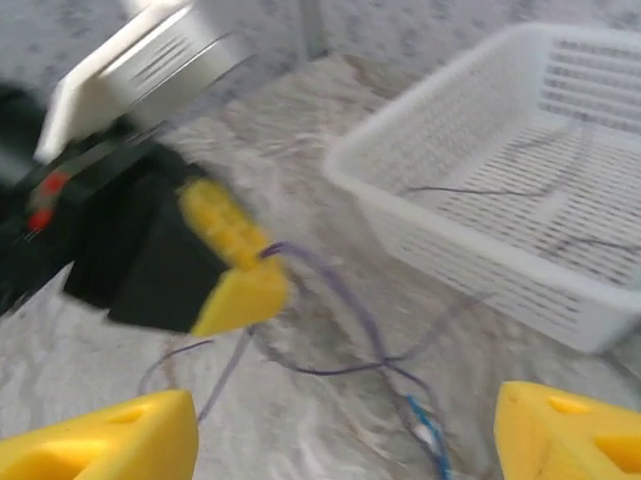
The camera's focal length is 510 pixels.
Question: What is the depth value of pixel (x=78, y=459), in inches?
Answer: 2.9 inches

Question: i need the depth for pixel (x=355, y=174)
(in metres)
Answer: 0.411 metres

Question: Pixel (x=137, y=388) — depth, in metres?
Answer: 0.393 metres

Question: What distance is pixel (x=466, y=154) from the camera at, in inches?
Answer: 20.4 inches

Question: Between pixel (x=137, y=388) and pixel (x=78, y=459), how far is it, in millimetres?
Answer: 344 millimetres

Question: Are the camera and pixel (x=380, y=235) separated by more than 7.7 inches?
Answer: Yep

